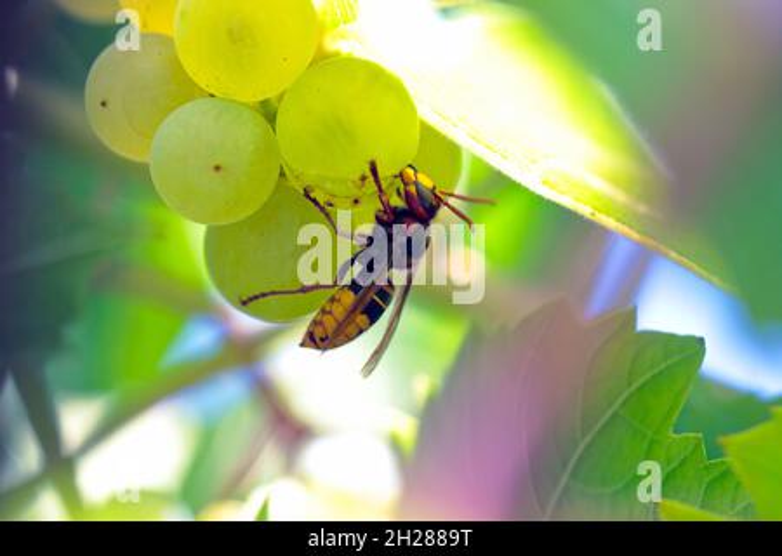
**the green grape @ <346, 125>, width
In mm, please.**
about 17 millimeters

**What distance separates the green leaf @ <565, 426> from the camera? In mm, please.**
about 259 millimeters

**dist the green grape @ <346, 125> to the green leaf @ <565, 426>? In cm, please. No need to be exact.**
about 8 centimeters

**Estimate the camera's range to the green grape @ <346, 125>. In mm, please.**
about 202 millimeters

